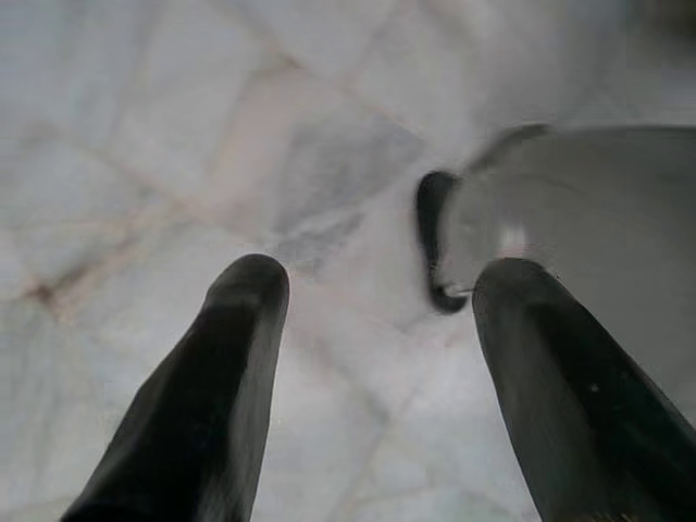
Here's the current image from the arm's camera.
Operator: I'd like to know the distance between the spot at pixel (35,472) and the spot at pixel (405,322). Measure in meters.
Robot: The estimated distance from the spot at pixel (405,322) to the spot at pixel (35,472) is 0.607 m.
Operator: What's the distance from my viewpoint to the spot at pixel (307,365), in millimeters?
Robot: From the lens, the spot at pixel (307,365) is about 620 mm away.
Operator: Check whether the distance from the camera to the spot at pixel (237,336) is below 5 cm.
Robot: No.
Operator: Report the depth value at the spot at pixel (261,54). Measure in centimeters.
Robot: The range from the camera to the spot at pixel (261,54) is 56.8 cm.
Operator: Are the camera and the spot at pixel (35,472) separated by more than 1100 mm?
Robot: No.
